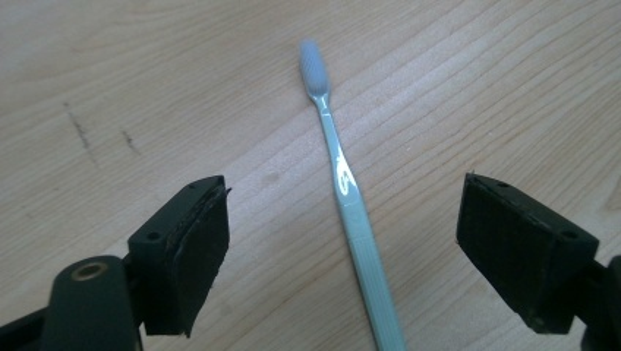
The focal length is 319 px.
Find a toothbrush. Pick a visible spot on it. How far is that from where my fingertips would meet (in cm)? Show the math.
Where the fingertips would meet: at (337, 196), depth ~ 11.4 cm
Toothbrush: at (349, 212), depth ~ 15.7 cm
Ahead = object depth - fingertip depth = 15.7 - 11.4 = 4.3 cm
Right of the fingertips ~ 0.9 cm
Down from the fingertips ~ 1.1 cm
Total distance = sqrt(ahead**2 + right**2 + down**2) = sqrt(4.3**2 + 0.9**2 + 1.1**2) = 4.5 cm
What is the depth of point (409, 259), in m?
0.159
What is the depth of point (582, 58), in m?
0.169
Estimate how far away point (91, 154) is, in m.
0.170
